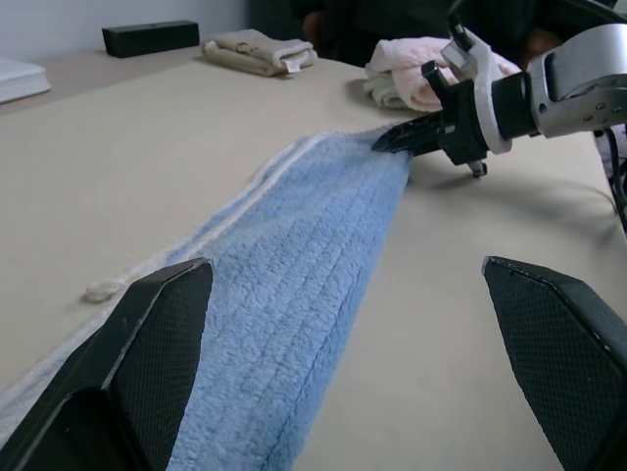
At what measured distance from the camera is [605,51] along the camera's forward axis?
246 millimetres

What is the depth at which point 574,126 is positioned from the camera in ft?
0.910

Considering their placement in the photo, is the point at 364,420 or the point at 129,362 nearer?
the point at 129,362

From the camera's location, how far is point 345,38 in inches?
34.76

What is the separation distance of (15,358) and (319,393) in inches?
5.42

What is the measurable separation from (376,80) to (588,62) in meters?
0.297

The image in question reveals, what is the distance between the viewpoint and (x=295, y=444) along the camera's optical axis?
0.469ft

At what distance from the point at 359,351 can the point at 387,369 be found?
0.050ft

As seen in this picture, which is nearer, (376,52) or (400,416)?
(400,416)

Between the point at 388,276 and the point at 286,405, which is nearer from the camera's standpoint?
the point at 286,405

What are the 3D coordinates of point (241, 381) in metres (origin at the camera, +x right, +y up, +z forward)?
(-0.029, -0.058, 0.156)

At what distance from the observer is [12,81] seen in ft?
1.396

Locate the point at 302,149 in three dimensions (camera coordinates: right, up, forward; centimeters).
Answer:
(-1.1, 7.8, 34.4)

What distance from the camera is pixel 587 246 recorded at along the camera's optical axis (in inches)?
11.00

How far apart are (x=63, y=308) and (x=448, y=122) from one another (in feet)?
0.958

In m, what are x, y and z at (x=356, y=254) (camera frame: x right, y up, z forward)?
(0.024, -0.010, 0.225)

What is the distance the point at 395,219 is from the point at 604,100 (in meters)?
0.159

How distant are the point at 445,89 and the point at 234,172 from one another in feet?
0.605

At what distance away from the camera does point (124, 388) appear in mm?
59

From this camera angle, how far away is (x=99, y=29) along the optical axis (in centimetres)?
66.4

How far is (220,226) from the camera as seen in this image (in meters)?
0.253

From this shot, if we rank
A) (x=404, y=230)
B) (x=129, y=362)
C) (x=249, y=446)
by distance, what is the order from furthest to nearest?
(x=404, y=230), (x=249, y=446), (x=129, y=362)

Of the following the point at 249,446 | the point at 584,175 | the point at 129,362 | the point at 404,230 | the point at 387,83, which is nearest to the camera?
the point at 129,362
